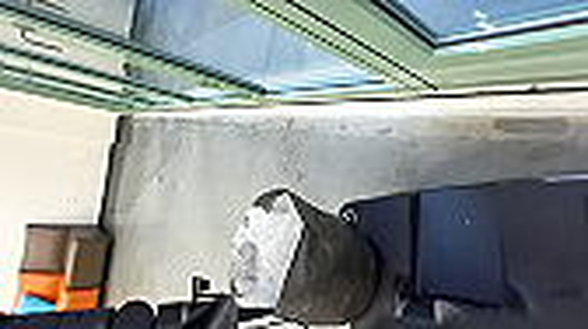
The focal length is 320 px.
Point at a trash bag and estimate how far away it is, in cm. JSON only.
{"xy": [306, 267], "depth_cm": 63.6}
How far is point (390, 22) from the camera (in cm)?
65.2
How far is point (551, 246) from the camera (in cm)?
55.0
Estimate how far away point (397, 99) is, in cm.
111.5
